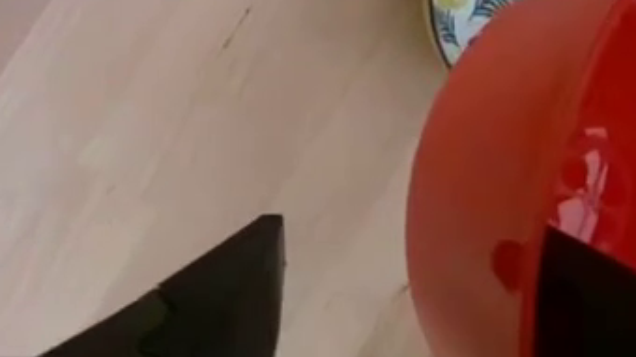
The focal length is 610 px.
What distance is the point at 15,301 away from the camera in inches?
11.13

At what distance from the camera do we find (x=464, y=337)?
9.7 cm

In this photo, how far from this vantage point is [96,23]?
264mm

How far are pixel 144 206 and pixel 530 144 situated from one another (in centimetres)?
23.9

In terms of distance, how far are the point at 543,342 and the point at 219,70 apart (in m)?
0.234

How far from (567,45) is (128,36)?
228 mm

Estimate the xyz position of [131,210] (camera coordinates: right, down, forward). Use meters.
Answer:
(-0.089, 0.015, 0.291)

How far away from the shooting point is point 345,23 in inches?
11.96

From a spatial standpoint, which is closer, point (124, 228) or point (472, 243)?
point (472, 243)

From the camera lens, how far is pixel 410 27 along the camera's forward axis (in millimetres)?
316

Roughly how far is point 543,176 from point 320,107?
23.8 centimetres

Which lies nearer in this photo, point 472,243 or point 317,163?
point 472,243

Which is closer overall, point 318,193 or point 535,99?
point 535,99

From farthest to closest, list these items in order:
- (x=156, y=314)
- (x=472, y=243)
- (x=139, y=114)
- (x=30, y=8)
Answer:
(x=139, y=114), (x=30, y=8), (x=472, y=243), (x=156, y=314)

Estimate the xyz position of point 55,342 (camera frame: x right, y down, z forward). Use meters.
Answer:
(-0.125, 0.078, 0.294)

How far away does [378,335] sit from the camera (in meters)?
0.358

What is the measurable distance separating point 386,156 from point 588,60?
25.5 centimetres

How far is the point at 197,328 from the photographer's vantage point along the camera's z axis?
66 mm

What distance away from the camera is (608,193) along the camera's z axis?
0.503 ft

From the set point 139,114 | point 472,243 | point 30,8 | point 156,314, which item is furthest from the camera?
point 139,114

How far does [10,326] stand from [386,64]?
222mm

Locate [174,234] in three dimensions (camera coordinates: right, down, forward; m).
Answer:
(-0.070, 0.027, 0.301)

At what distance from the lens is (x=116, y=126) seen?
278 millimetres
